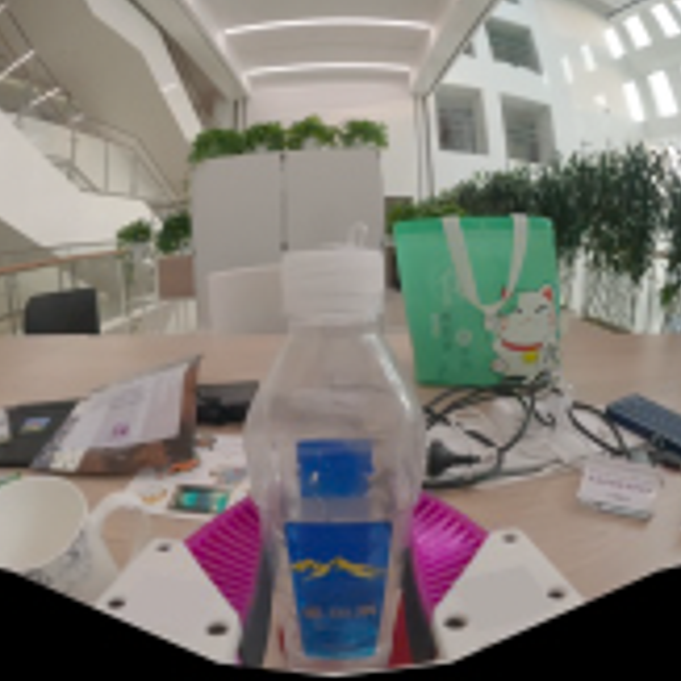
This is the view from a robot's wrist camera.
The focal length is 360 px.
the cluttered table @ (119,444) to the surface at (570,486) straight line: 0.48 meters.
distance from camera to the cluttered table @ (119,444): 0.35 meters.
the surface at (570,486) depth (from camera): 0.28 meters.
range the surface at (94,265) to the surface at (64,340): 3.79 meters.
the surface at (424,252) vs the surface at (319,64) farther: The surface at (319,64).
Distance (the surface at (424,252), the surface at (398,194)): 6.78 meters.
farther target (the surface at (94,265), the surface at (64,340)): The surface at (94,265).
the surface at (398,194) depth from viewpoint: 6.64 meters.
